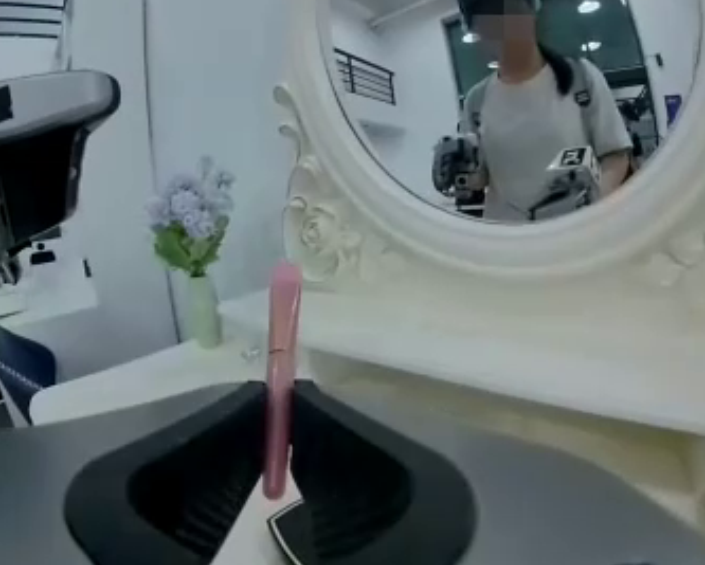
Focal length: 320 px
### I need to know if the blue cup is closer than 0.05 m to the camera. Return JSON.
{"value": null}

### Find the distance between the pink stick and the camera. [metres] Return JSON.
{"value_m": 0.112}

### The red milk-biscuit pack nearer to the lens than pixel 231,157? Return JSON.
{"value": null}

